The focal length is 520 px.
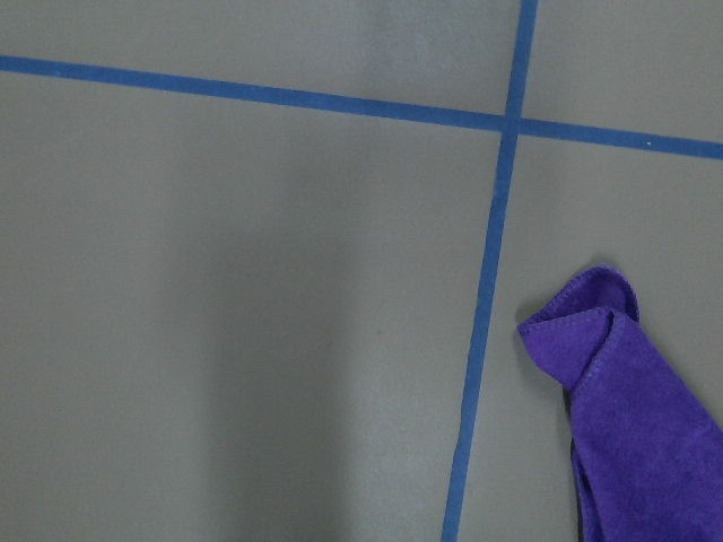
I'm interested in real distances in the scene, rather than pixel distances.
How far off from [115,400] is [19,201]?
0.143m

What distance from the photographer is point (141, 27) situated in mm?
328

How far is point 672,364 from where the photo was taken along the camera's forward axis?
32.4cm

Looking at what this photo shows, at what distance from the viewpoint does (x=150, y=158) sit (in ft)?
1.089

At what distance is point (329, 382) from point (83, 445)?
0.553 ft

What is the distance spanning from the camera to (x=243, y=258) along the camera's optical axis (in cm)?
33.2

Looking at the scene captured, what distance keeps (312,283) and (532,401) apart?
0.157 meters

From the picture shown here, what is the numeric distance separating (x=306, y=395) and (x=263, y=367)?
0.108 feet

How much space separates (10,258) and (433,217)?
0.275 metres

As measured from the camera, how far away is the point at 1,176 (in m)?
0.337

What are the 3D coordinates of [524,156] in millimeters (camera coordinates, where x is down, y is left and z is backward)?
(-69, -99, -321)

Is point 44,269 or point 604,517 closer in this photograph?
point 604,517

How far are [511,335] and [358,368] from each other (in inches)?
3.86

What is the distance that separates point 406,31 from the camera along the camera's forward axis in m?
0.320

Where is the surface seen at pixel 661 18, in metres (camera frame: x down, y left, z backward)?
(-0.151, -0.179, -0.312)

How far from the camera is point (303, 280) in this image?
33.1 centimetres

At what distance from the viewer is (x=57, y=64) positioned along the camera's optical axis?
1.087 feet

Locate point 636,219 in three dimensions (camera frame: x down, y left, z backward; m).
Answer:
(-0.030, -0.168, -0.320)

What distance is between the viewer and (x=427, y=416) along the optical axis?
0.332 meters
